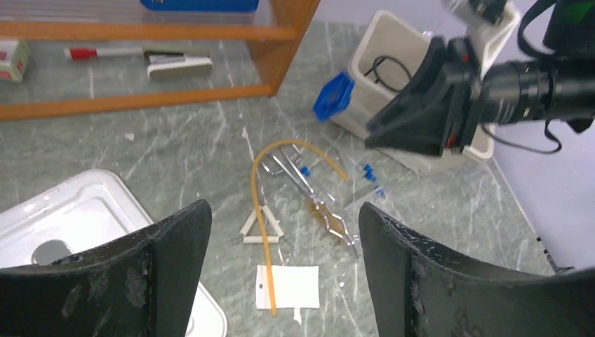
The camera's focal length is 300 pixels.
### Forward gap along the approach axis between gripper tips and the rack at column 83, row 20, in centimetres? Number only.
25.9

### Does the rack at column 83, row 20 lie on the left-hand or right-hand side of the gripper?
left

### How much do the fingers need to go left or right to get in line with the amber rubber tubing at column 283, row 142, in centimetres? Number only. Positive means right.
-2.0

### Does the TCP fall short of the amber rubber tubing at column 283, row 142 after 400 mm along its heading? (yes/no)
No

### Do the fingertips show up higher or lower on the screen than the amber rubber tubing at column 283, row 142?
Lower

